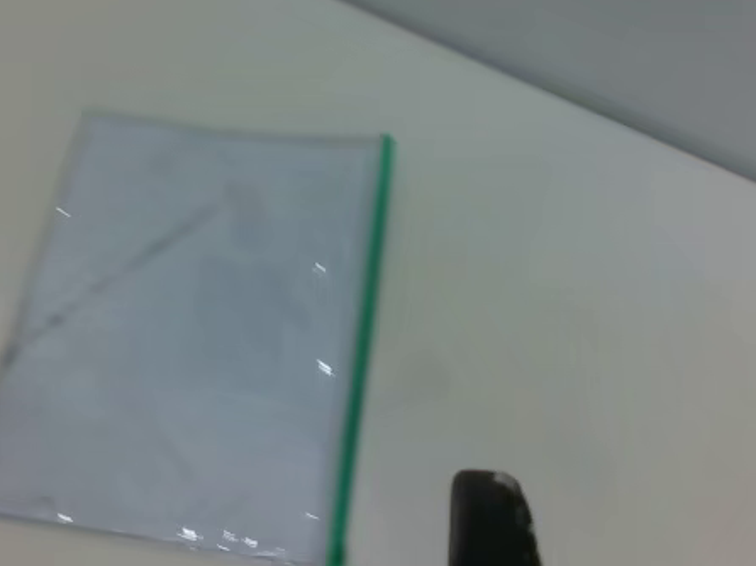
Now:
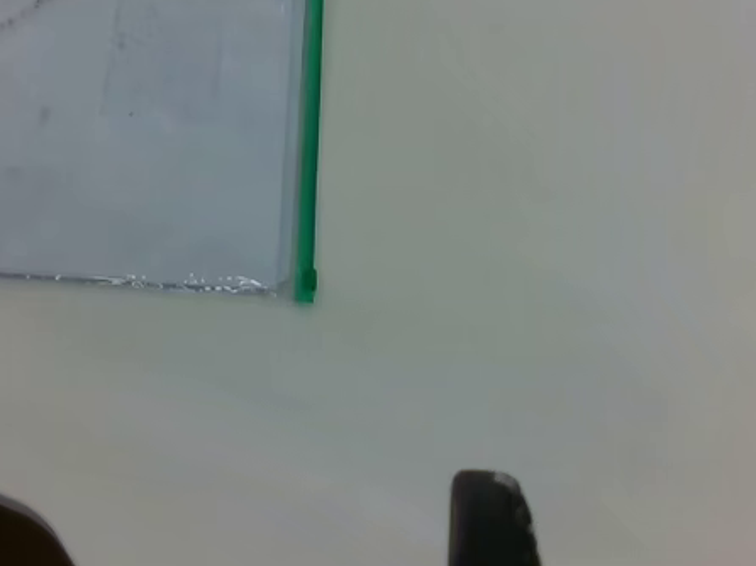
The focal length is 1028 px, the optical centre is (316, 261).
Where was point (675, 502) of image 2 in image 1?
out of view
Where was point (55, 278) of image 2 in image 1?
[123, 535]
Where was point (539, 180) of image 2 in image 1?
[552, 470]
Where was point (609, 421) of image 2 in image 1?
out of view
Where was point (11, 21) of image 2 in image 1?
[109, 279]
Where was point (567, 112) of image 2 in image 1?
[585, 402]
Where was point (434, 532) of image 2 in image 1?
out of view
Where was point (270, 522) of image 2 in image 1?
out of view
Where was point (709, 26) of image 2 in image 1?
[727, 321]
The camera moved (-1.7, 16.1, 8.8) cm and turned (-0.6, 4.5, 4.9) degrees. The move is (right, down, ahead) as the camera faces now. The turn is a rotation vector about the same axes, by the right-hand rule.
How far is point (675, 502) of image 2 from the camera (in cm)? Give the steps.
Same point in image 1: out of view, so can't triangulate
Estimated depth: about 49.0 cm
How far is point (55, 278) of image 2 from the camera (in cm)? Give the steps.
Same point in image 1: (123, 535)
Lens distortion: small
Corrected for the turn = (123, 535) rotated by (0.6, -4.5, -4.9) degrees = (63, 547)
Shift in y = 547 - 278 = 269 px
Pixels from centre = 547 - 261 = 286 px
Depth = (focal length * move down - pixels from centre * move ahead) / shift = (1028 * 16.1 - 286 * 8.8) / 269 = (16550.8 - 2516.8) / 269 = 14034 / 269 = 52.2 cm
